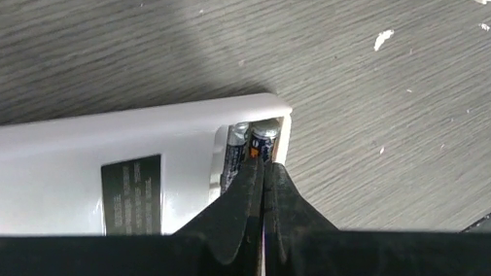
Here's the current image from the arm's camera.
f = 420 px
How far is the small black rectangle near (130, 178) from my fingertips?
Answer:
1.8 inches
